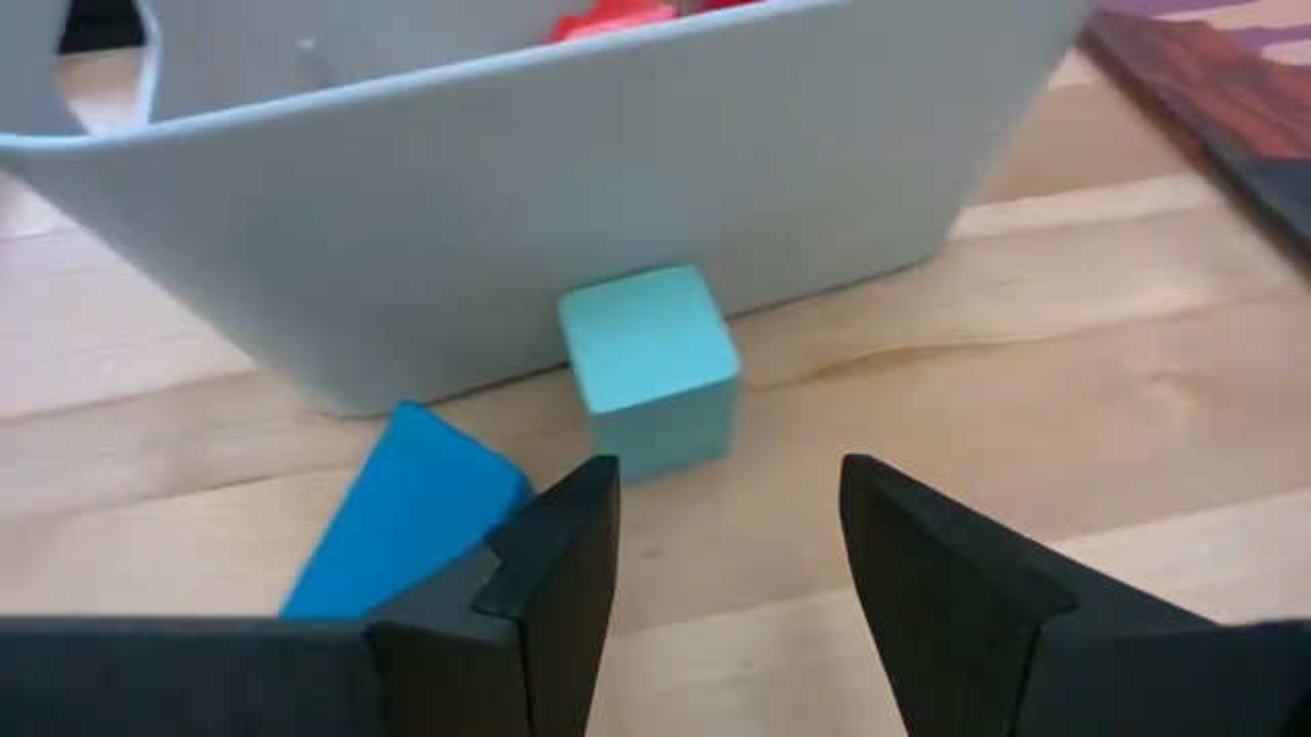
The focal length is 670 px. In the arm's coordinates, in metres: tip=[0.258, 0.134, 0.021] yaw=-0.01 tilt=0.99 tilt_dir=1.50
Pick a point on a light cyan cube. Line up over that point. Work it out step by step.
Light cyan cube: at (650, 369)
Going straight down, the gripper lands at: (694, 577)
Offset right in the picture ≈ -0.011 m
Offset up in the picture ≈ 0.031 m
Picture right, in the arm's axes = (cos(yaw), sin(yaw)) = (cos(-0.01), sin(-0.01)) = (1.000, -0.010)
Picture up, in the arm's axes = (-sin(yaw), cos(yaw)) = (0.010, 1.000)
Move = offset right × picture right + offset up × picture up = -0.011 × (1.000, -0.010) + 0.031 × (0.010, 1.000) = (-0.011, 0.031) m
Goal = tip + move = (0.258, 0.134) + (-0.011, 0.031) = (0.247, 0.165) m
Distance to move = √((-0.011)² + 0.031²) = 0.033 m
Lined up before moving (within 0.02 m)? 0.033 ≥ 0.02, so no
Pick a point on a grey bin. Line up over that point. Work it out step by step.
Grey bin: at (535, 187)
Going straight down, the gripper lands at: (694, 577)
Offset right in the picture ≈ -0.032 m
Offset up in the picture ≈ 0.043 m
Picture right, in the arm's axes = (cos(yaw), sin(yaw)) = (cos(-0.01), sin(-0.01)) = (1.000, -0.010)
Picture up, in the arm's axes = (-sin(yaw), cos(yaw)) = (0.010, 1.000)
Move = offset right × picture right + offset up × picture up = -0.032 × (1.000, -0.010) + 0.043 × (0.010, 1.000) = (-0.032, 0.043) m
Goal = tip + move = (0.258, 0.134) + (-0.032, 0.043) = (0.226, 0.177) m
Distance to move = √((-0.032)² + 0.043²) = 0.054 m
Lined up before moving (within 0.02 m)? 0.054 ≥ 0.02, so no
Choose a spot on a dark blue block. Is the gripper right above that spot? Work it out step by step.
Dark blue block: at (412, 514)
Going straight down, the gripper lands at: (694, 577)
Offset right in the picture ≈ -0.055 m
Offset up in the picture ≈ 0.003 m
Picture right, in the arm's axes = (cos(yaw), sin(yaw)) = (cos(-0.01), sin(-0.01)) = (1.000, -0.010)
Picture up, in the arm's axes = (-sin(yaw), cos(yaw)) = (0.010, 1.000)
Move = offset right × picture right + offset up × picture up = -0.055 × (1.000, -0.010) + 0.003 × (0.010, 1.000) = (-0.055, 0.004) m
Goal = tip + move = (0.258, 0.134) + (-0.055, 0.004) = (0.203, 0.138) m
Distance to move = √((-0.055)² + 0.004²) = 0.055 m
Lined up (within 0.02 m)? 0.055 ≥ 0.02, so no
